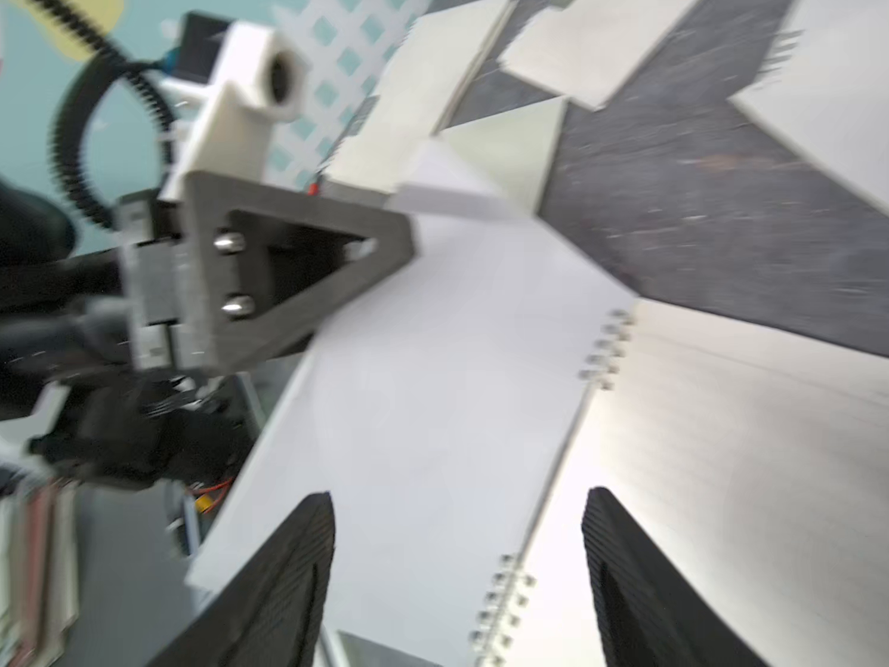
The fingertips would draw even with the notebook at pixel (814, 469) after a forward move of 6.4 centimeters.
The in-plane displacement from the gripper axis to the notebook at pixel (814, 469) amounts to 15.5 centimeters right and 5.2 centimeters down.
